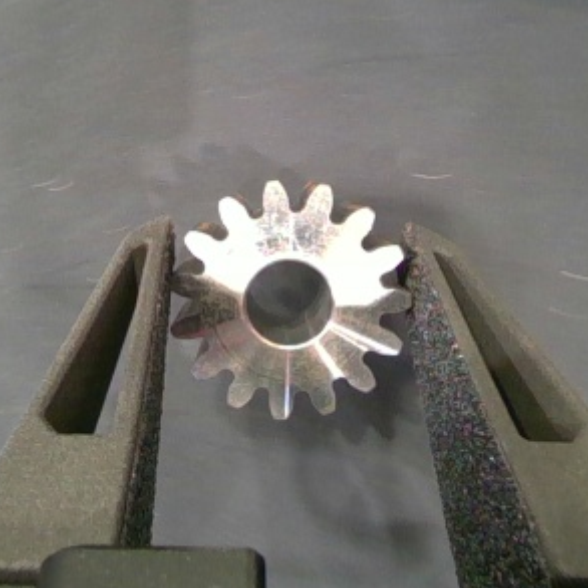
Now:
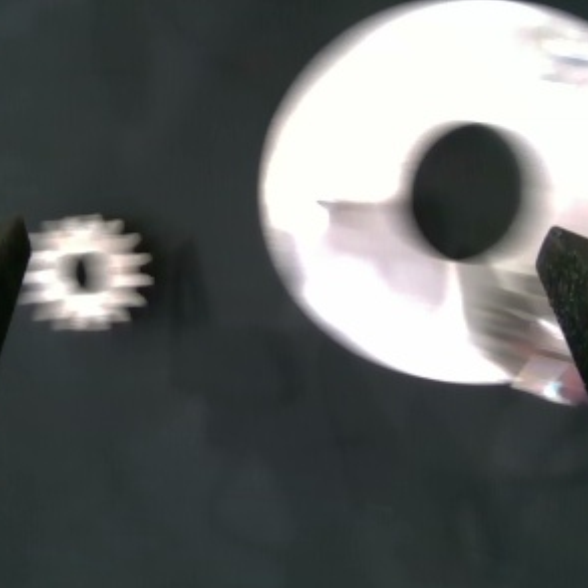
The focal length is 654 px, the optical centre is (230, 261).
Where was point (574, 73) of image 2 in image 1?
out of view
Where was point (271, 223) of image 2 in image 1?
out of view
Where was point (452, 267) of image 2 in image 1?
out of view
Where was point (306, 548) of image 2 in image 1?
hidden
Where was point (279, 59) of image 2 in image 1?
out of view
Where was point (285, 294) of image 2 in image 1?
out of view
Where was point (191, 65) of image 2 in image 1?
out of view
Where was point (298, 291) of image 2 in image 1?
out of view
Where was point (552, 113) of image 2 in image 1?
out of view
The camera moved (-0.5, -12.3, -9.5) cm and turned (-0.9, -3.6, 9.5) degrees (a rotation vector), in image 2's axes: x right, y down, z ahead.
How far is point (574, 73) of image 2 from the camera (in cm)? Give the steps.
In image 1: out of view, so can't triangulate
Depth by eye ≈ 22.1 cm
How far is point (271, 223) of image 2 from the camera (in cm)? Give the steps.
In image 1: out of view, so can't triangulate
Depth by eye ≈ 24.4 cm
